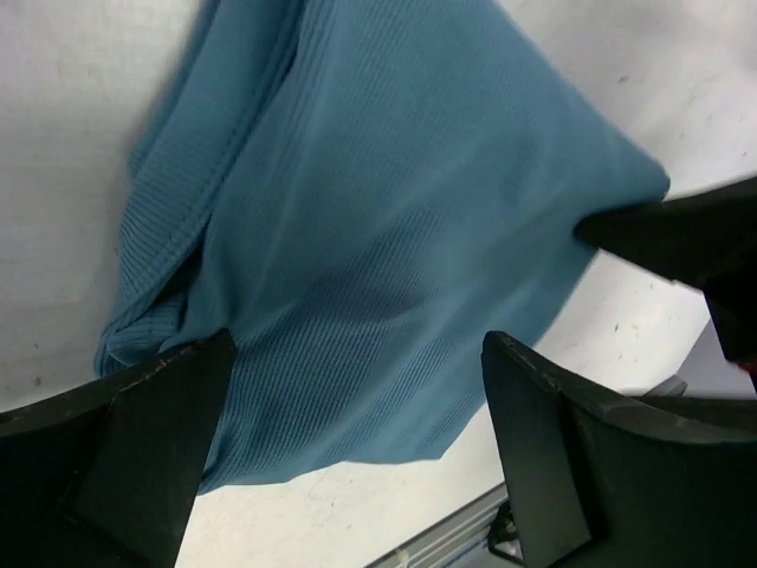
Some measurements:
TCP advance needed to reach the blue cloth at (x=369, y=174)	3.3cm
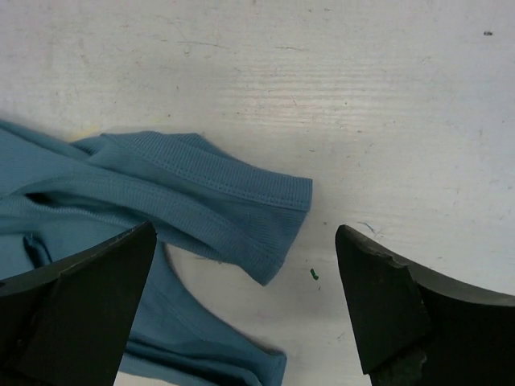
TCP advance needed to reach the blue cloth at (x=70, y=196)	4.0cm
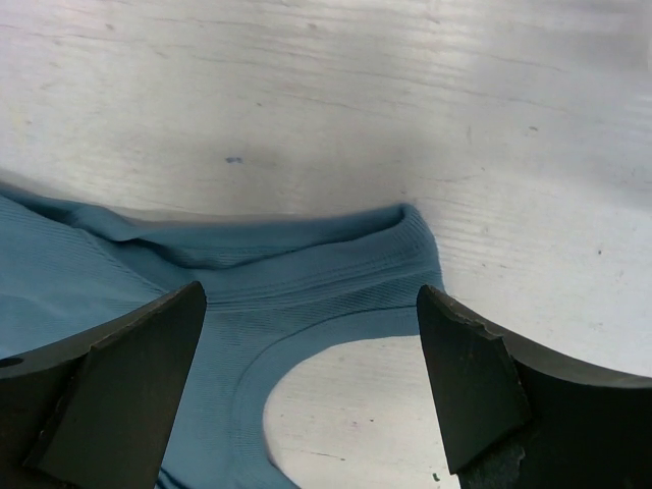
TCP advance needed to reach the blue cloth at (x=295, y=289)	3.3cm
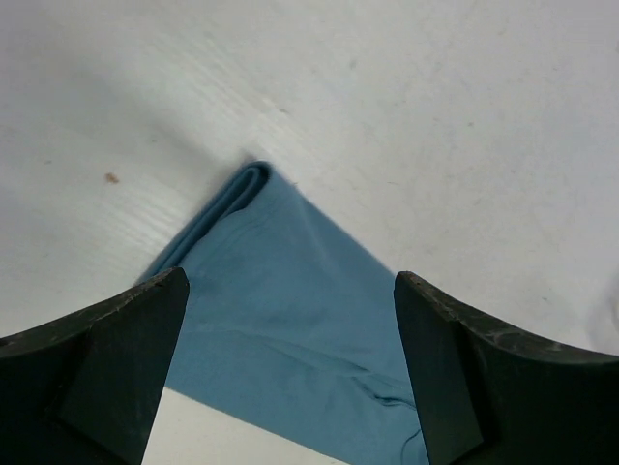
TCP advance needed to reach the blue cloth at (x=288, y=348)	3.9cm
